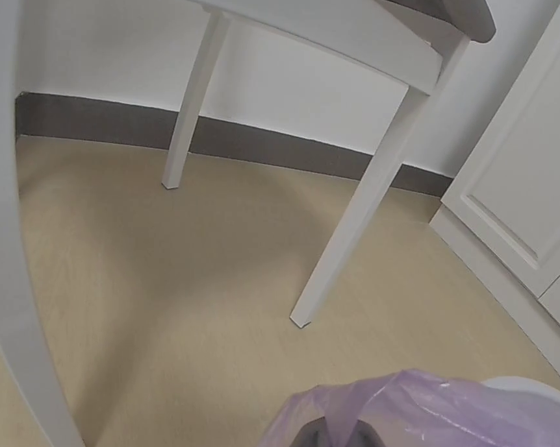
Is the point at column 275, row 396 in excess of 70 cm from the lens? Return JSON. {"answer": false}
